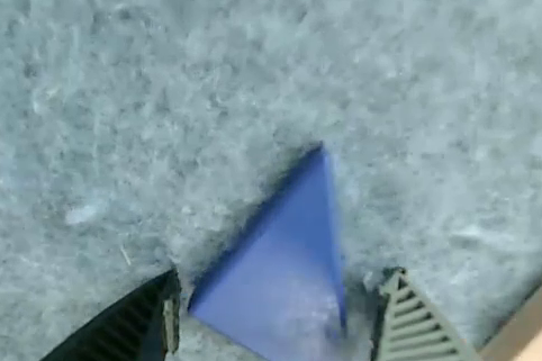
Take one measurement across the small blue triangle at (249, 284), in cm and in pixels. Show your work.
Actual span ≈ 3.2 cm
Endpoints: (195, 290), (341, 276)
Span in the image = √((341 − 195)² + (290 − 276)²) = 147 px
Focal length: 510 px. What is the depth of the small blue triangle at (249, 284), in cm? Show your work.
Depth = focal length × actual span ÷ span in the image = 510 × 3.2 ÷ 147 = 11.1 cm
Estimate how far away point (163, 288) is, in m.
0.112
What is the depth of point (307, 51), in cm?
9.4
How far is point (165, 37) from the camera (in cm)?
9.4
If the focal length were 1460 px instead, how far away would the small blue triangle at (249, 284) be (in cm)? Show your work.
Depth = focal length × actual span ÷ span in the image = 1460 × 3.2 ÷ 147 = 31.8 cm
